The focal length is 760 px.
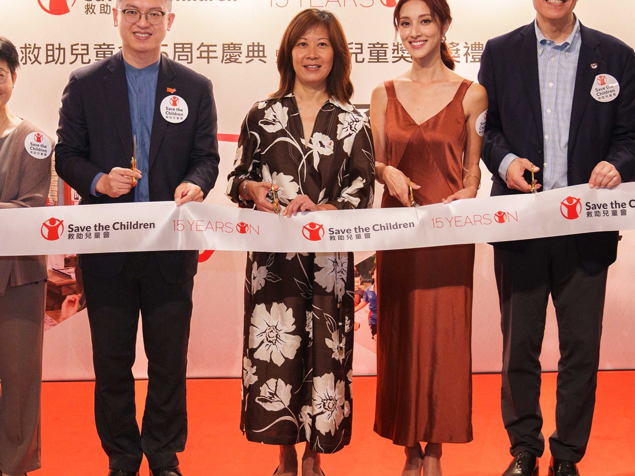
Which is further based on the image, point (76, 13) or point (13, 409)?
point (76, 13)

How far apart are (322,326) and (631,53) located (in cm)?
160

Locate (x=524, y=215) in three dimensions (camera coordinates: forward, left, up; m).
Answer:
(2.92, -0.77, 0.09)

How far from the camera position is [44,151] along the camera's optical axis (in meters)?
2.94

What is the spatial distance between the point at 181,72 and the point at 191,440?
6.00 feet

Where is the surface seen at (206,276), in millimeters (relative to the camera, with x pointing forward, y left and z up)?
(4788, 706, -241)

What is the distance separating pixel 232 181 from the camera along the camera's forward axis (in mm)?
2968

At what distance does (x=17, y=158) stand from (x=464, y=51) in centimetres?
297

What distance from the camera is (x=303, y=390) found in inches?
118

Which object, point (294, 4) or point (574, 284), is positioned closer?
point (574, 284)

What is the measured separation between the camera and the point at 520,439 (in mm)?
3162

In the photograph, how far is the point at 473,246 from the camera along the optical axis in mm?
3048

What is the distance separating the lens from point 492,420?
4.13 m

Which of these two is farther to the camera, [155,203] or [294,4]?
[294,4]

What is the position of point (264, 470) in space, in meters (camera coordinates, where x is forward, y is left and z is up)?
(3.39, 0.24, -1.02)

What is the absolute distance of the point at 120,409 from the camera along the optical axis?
9.80 ft

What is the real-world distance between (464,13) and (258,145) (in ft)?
7.90

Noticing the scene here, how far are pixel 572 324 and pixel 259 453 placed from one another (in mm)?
1521

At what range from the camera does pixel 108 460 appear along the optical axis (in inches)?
133

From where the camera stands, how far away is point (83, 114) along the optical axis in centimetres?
288

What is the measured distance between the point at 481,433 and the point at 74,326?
2.49m
